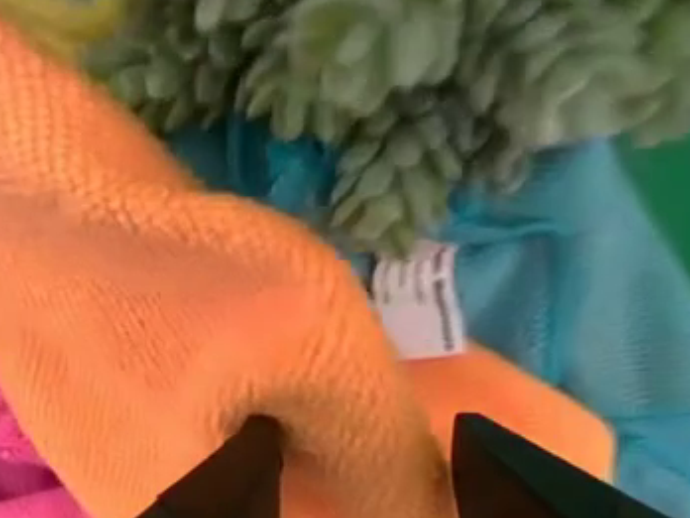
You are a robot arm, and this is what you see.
[INFO] tool-frame up/down offset to the orange cloth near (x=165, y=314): 2.4 centimetres up.
[INFO] the white paper tag distance (gripper tips): 4.4 centimetres.
[INFO] the orange cloth sideways distance from gripper: 3.3 centimetres left.
